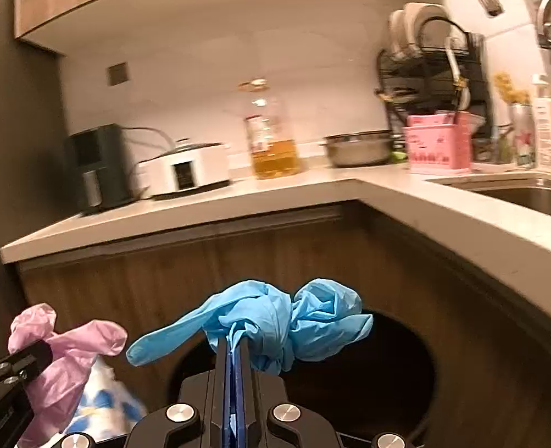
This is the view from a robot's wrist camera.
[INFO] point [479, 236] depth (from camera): 28.6 centimeters
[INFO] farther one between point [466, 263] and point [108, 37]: point [108, 37]
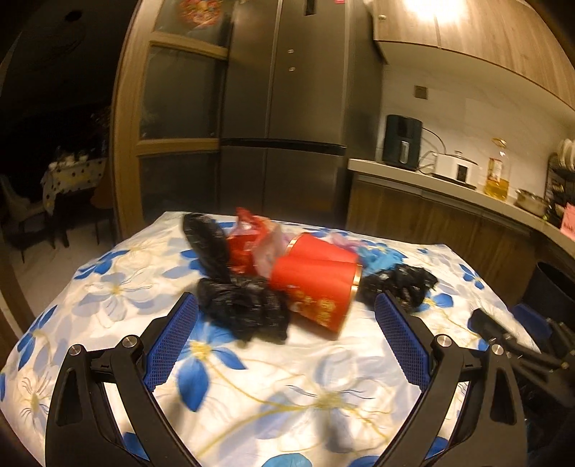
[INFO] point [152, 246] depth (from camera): 32.3 centimeters
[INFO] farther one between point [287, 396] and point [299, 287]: point [299, 287]
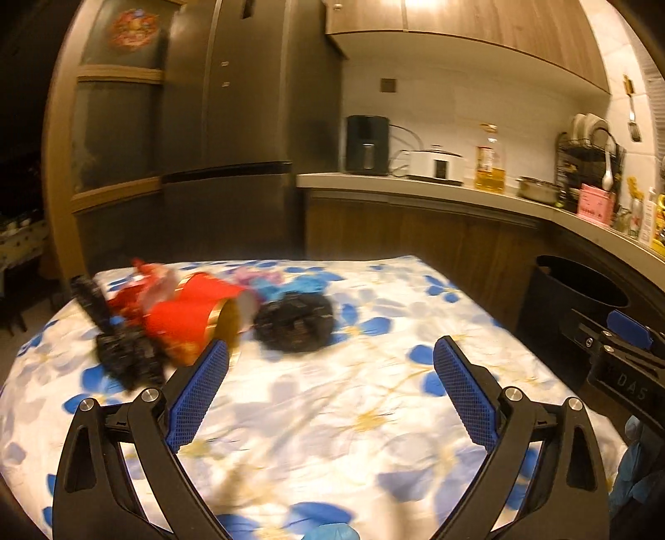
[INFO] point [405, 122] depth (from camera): 120.1 centimeters
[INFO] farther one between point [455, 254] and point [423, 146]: point [423, 146]
